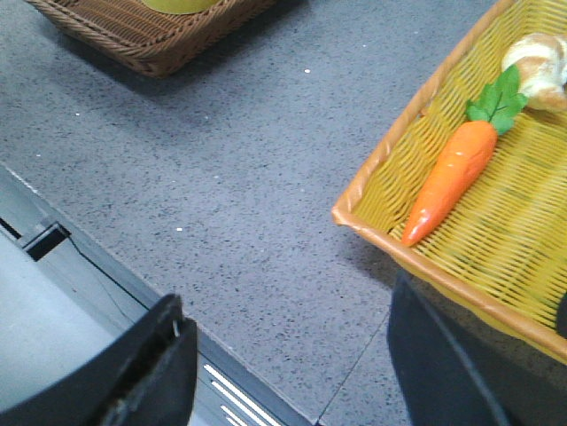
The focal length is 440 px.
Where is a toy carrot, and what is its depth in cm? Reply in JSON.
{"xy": [465, 155], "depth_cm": 36.8}
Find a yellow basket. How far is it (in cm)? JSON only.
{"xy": [494, 257], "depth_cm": 35.1}
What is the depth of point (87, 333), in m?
1.16
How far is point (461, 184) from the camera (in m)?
0.36
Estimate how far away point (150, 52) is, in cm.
40.6
